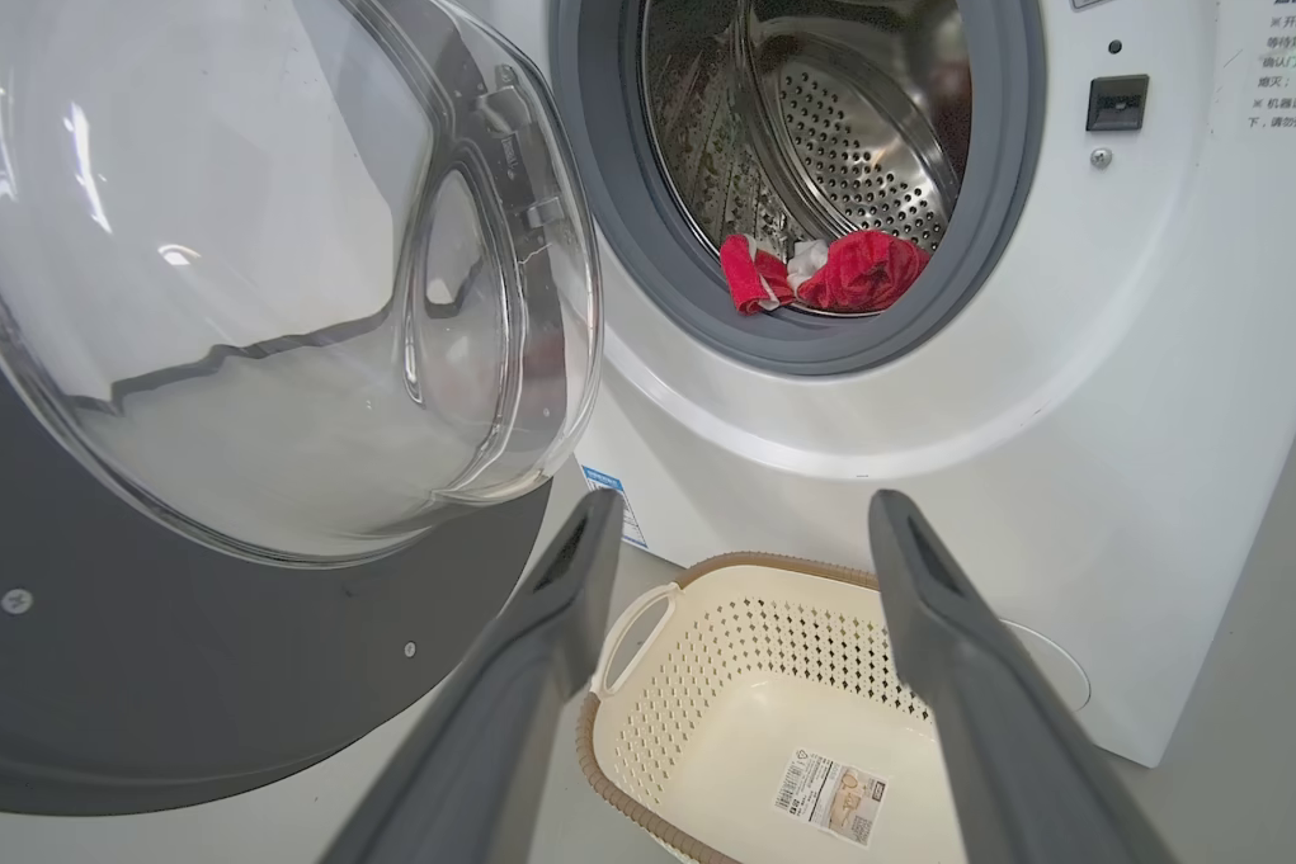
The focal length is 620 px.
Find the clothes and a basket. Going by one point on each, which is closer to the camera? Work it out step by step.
Clothes: at (828, 274), depth ≈ 47.1 cm
Basket: at (701, 699), depth ≈ 57.3 cm
Comparison: 47.1 < 57.3
Closer: clothes
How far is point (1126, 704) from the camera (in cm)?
42.8
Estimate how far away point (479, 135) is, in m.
0.295
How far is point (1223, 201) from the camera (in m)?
0.242
